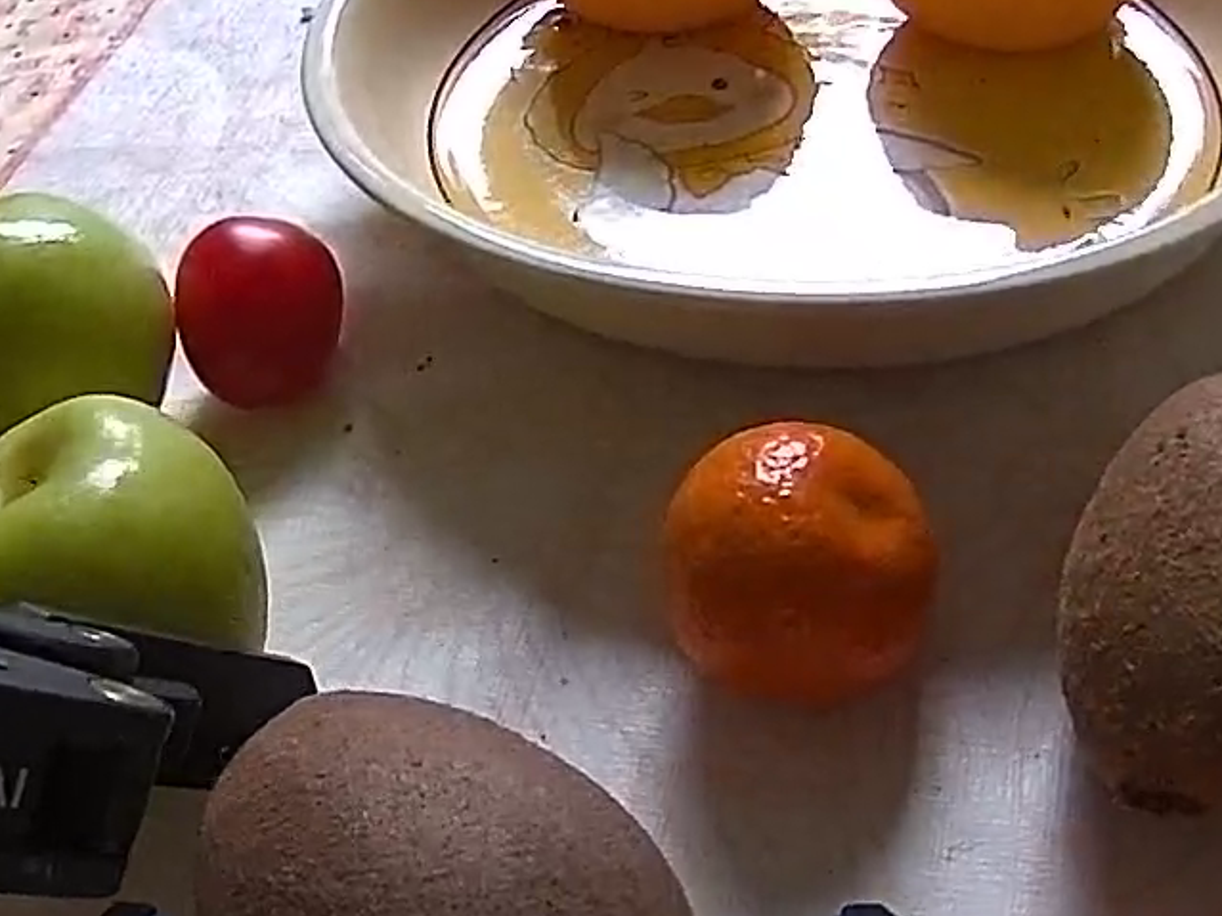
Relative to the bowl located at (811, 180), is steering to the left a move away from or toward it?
away from
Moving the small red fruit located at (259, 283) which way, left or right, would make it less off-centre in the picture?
right
